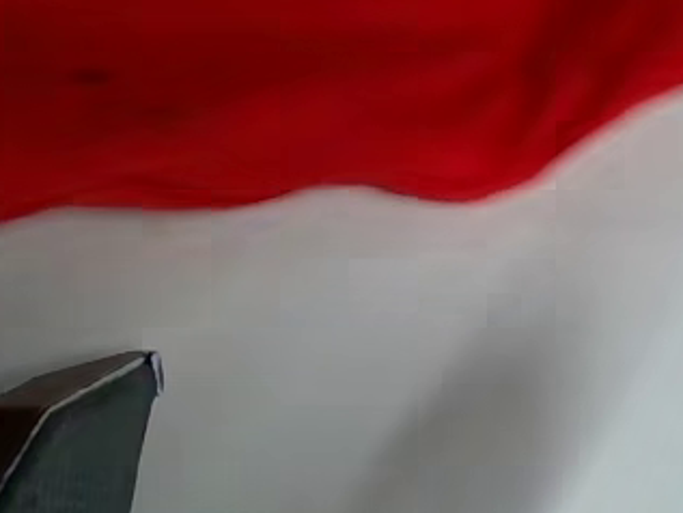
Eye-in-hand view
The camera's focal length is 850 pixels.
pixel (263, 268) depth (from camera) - 11.0 centimetres
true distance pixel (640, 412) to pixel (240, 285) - 6.6 centimetres
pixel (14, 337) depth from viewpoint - 9.6 centimetres
